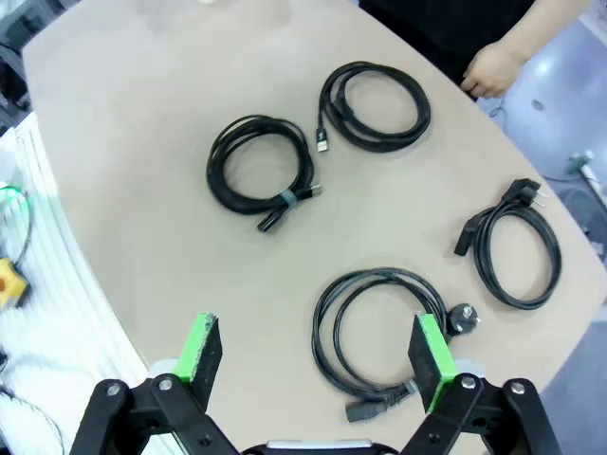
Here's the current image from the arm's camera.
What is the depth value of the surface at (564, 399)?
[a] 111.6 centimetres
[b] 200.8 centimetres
[a] 111.6 centimetres

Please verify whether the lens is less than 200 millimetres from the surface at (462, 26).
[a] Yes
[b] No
[b] No

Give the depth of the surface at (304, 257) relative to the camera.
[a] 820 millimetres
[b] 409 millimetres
[b] 409 millimetres

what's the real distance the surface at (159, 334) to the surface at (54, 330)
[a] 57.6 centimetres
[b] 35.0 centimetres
[b] 35.0 centimetres

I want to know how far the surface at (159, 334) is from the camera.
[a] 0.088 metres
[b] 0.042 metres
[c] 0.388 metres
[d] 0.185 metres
[c] 0.388 metres

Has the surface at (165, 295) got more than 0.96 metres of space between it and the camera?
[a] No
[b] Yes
[a] No

